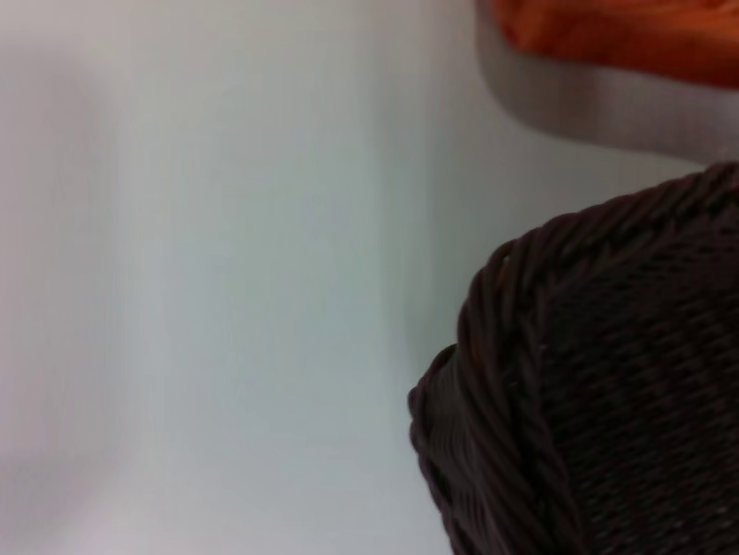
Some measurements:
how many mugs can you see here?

None in view

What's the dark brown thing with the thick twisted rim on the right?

A woven basket

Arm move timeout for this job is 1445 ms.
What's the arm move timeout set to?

The arm move timeout is 1445 ms.

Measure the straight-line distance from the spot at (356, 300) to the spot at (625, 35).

~5.4 inches.

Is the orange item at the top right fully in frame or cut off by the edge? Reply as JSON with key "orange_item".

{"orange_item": "cut off"}

